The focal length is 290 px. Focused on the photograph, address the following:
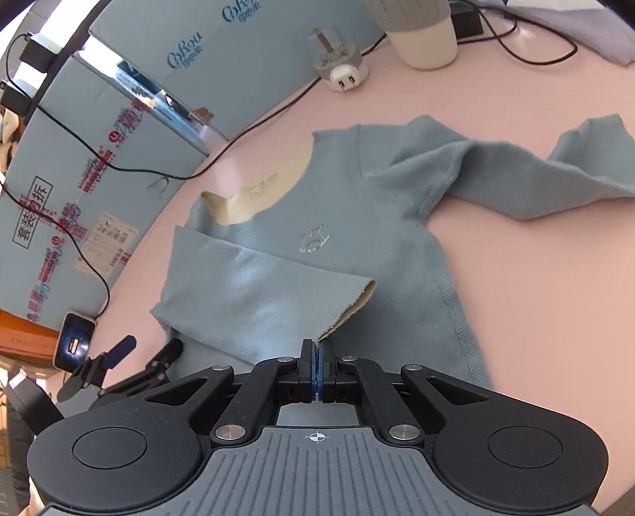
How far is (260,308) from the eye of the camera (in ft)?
0.769

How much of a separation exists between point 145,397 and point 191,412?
0.017 meters

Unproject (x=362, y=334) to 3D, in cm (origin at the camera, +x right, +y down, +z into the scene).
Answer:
(2.8, 3.8, 18.4)

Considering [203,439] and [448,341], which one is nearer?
[203,439]

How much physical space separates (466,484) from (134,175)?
0.465 m

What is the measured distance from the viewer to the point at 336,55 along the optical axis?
0.862 ft

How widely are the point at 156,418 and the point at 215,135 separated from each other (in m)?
0.464

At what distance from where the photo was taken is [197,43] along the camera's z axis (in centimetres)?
24.9

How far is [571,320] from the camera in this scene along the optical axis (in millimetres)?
124

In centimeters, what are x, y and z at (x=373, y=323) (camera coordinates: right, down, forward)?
(3.5, 3.1, 18.2)

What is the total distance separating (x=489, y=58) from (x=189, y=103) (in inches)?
14.29

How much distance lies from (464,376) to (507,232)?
0.312 feet

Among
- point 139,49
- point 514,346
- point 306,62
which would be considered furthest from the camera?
point 306,62

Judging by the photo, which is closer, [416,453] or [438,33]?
[416,453]

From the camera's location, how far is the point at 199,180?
15.30 inches

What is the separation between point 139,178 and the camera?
35.9 centimetres

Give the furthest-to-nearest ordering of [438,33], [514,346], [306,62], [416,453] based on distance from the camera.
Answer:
1. [306,62]
2. [438,33]
3. [514,346]
4. [416,453]

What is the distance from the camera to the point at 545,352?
128 millimetres

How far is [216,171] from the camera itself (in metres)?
0.371

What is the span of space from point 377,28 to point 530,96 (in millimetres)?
229

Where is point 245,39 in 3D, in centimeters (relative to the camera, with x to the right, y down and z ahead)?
(-8.8, -28.0, 26.4)

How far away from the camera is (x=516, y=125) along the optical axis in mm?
178

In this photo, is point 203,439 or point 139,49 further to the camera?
point 139,49
